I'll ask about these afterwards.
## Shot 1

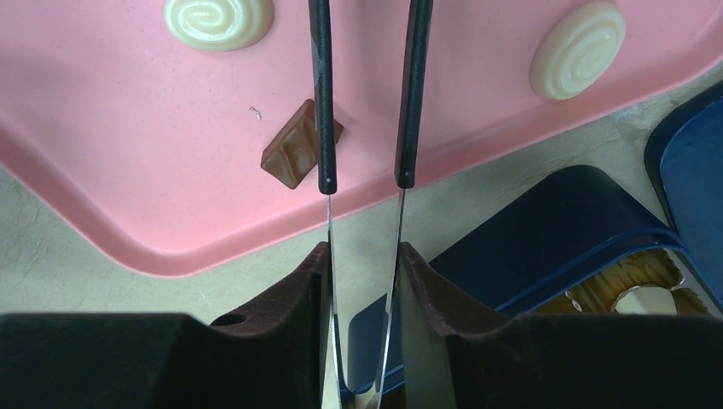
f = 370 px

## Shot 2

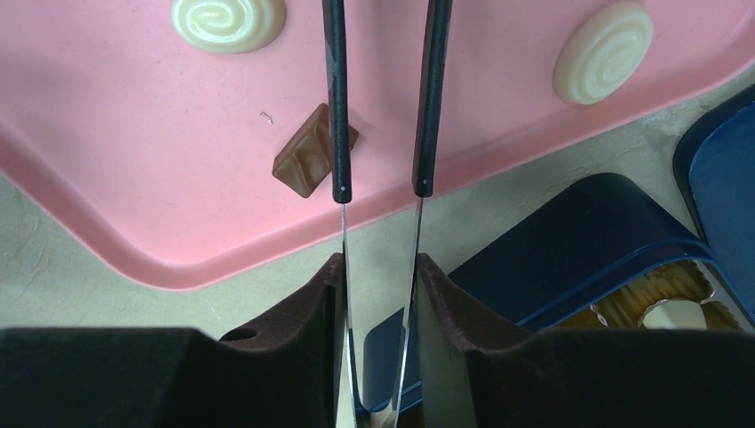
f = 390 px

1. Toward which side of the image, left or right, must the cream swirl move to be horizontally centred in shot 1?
Right.
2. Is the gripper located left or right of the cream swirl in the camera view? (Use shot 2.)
Right.
